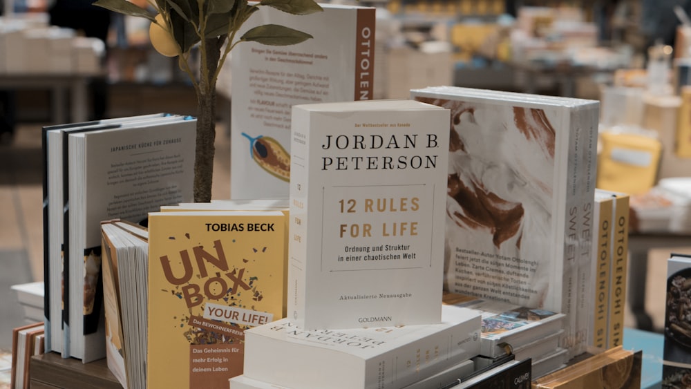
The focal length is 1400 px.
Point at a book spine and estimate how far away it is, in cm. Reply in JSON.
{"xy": [586, 223], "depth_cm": 154.4}
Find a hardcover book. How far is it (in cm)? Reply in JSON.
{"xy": [519, 196], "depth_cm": 153.7}
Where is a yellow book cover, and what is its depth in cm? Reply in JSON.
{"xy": [600, 268], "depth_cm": 165.0}
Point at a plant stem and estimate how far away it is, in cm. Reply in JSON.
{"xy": [206, 122], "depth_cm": 152.6}
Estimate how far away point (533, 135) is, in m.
1.513
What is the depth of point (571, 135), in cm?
149.6
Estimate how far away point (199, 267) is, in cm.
140.6
